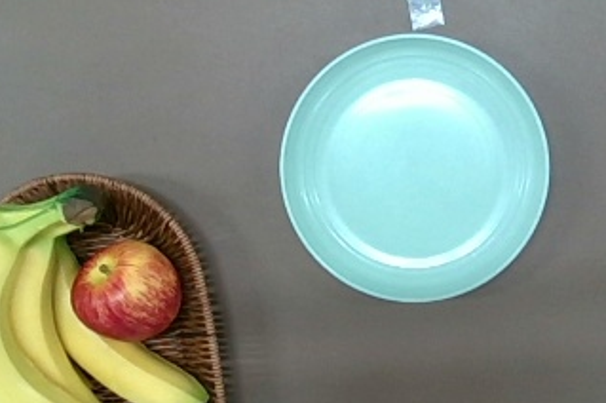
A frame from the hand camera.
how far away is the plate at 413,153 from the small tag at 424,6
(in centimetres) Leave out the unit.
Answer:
10.9
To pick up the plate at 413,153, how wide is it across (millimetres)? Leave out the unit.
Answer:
198
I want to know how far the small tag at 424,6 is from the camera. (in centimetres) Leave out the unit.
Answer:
55.0
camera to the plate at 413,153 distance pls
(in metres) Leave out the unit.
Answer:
0.557
